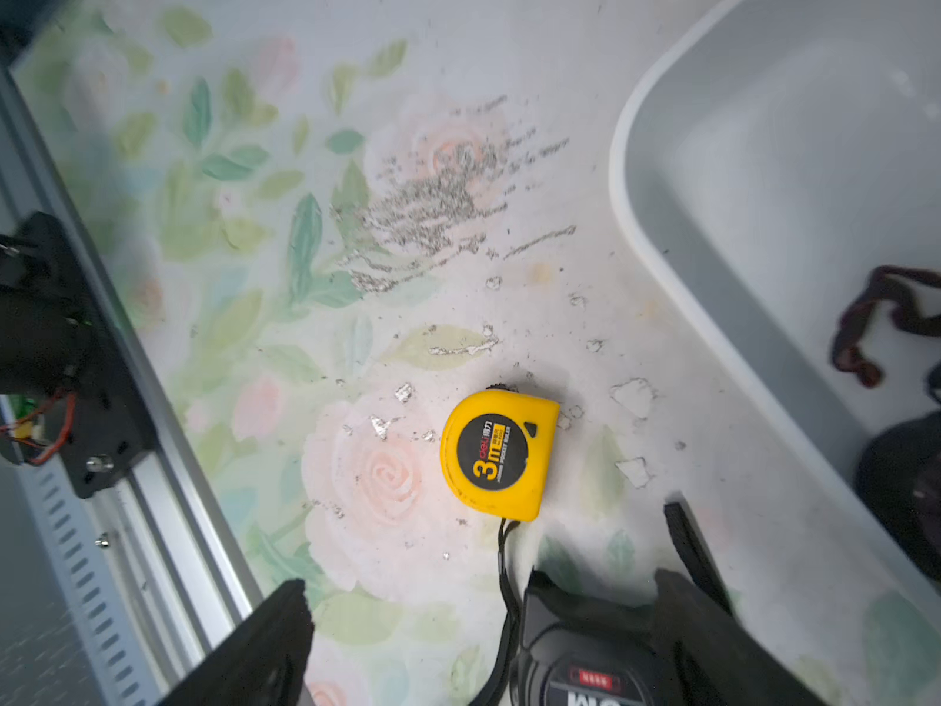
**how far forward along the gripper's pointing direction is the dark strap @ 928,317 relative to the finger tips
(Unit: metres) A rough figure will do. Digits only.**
0.10

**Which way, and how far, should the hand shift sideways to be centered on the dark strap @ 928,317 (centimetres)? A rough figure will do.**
right 20

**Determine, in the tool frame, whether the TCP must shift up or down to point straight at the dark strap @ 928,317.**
up

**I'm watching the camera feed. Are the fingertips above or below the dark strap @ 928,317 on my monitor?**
below

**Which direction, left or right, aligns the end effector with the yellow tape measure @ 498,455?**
right

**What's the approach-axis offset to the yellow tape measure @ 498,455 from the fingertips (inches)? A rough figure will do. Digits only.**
4

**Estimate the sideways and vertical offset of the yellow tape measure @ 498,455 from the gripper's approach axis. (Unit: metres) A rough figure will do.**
right 0.01; down 0.03

